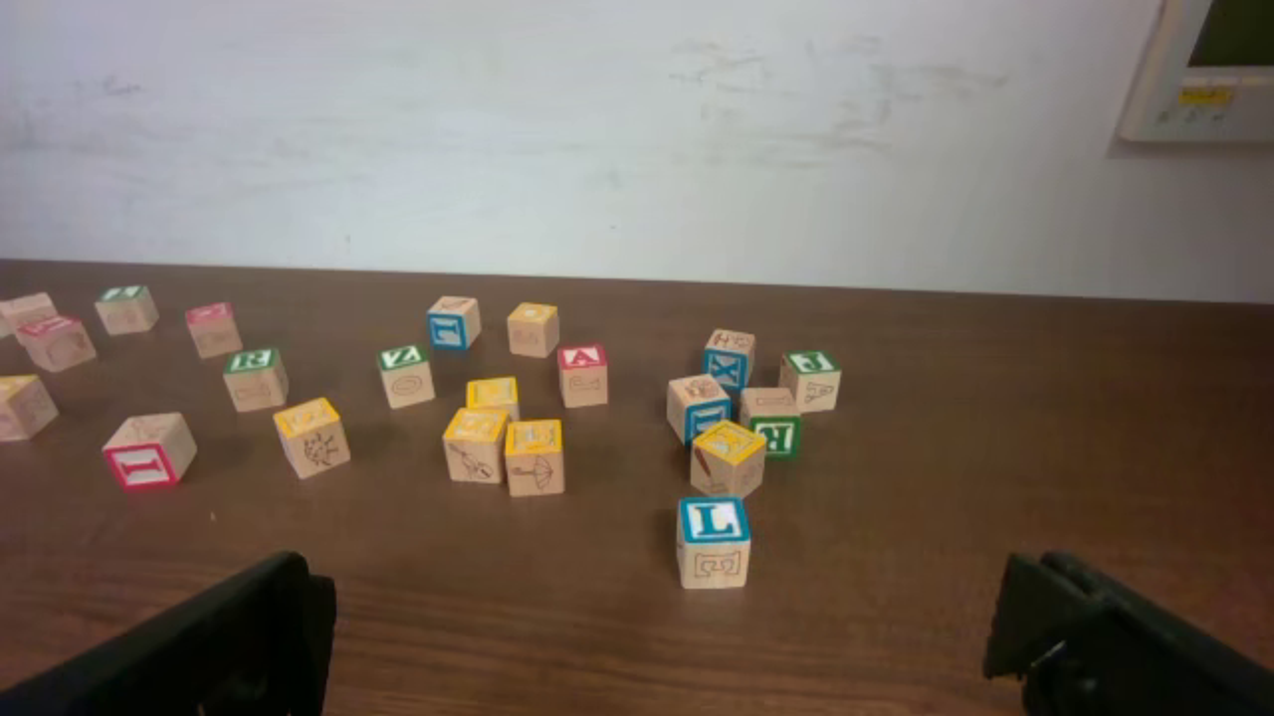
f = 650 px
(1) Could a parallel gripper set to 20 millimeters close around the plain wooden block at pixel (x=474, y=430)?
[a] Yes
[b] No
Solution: [b]
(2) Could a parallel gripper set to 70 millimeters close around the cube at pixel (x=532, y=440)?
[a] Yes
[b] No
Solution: [a]
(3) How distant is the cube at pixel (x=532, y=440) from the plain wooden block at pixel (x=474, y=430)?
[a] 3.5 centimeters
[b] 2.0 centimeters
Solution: [a]
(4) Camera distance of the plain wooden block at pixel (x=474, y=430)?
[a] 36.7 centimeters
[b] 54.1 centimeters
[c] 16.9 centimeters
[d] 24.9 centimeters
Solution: [a]
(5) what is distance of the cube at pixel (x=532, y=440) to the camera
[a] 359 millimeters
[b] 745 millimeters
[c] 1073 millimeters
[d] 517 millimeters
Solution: [a]
